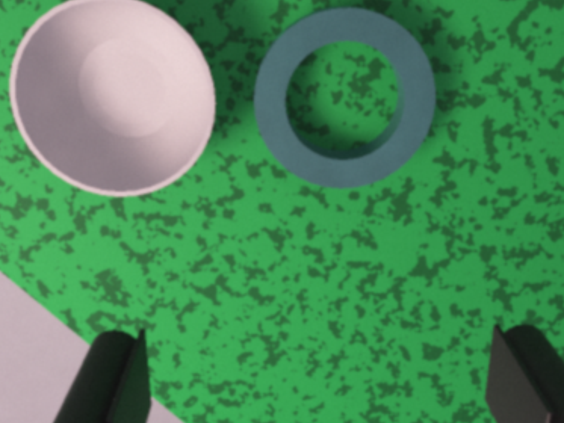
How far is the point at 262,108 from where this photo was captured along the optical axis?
400mm

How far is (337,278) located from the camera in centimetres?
46.9

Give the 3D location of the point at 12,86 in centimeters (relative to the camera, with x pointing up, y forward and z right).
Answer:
(7.3, 37.1, -15.7)

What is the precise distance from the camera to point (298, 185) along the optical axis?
443 millimetres

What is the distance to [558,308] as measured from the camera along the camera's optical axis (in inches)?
18.88

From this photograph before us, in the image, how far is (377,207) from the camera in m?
0.450

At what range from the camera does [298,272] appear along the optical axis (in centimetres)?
46.7

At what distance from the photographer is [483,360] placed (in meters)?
0.495

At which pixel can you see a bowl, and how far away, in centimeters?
(112, 95), 41.6 centimeters

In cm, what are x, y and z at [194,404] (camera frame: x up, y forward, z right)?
(-15.2, 50.6, -6.9)

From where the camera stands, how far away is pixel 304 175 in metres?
0.416
